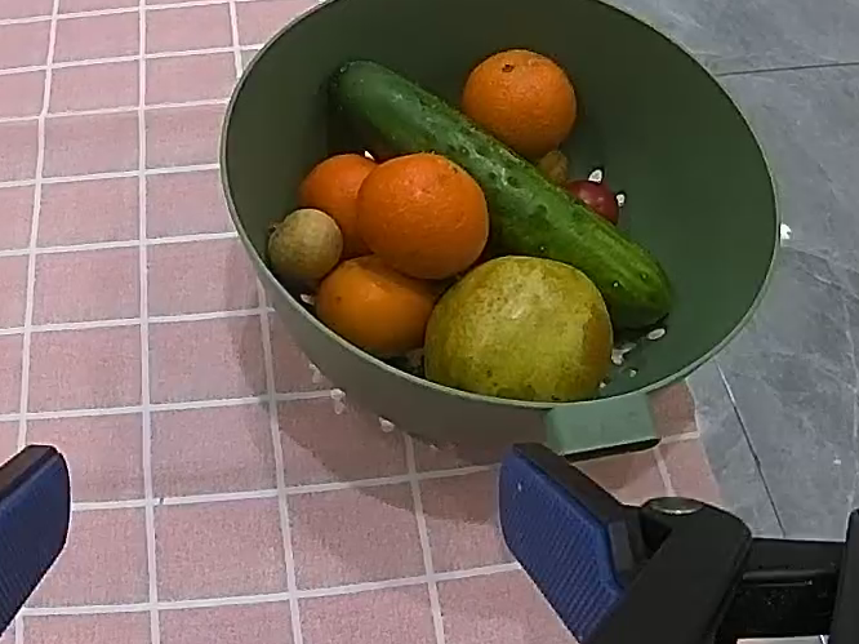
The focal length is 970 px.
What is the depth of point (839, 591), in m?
0.075
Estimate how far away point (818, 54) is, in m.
1.154
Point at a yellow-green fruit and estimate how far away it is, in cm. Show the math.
Location: (525, 324)
Edges: (430, 317), (612, 338)
Span in the image = √((612 − 430)² + (338 − 317)²) = 183 px
Real span ≈ 6.6 cm
Distance from the camera = focal length × real span ÷ span in the image = 970 × 6.6 ÷ 183 = 35.0 cm
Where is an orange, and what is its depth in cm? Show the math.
Location: (418, 207)
Edges: (357, 216), (488, 216)
Span in the image = 488 − 357 = 131 px
Real span ≈ 4.8 cm
Distance from the camera = focal length × real span ÷ span in the image = 970 × 4.8 ÷ 131 = 35.5 cm
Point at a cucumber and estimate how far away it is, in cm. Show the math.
Location: (539, 218)
Edges: (336, 72), (665, 317)
Span in the image = √((665 − 336)² + (317 − 72)²) = 410 px
Real span ≈ 16.8 cm
Distance from the camera = focal length × real span ÷ span in the image = 970 × 16.8 ÷ 410 = 39.7 cm
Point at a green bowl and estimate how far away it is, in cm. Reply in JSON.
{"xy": [662, 132], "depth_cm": 39.6}
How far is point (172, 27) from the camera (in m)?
0.512
